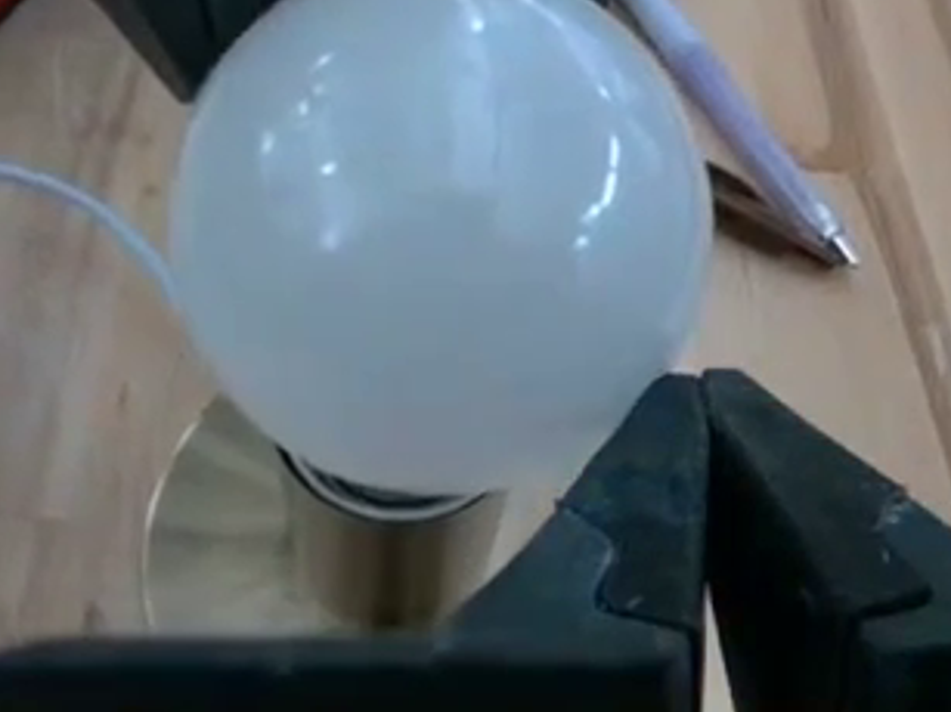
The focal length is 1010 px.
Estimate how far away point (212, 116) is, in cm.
10.8
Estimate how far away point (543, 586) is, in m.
0.064
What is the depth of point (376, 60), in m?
0.104
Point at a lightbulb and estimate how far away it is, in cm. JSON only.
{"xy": [444, 190], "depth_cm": 10.0}
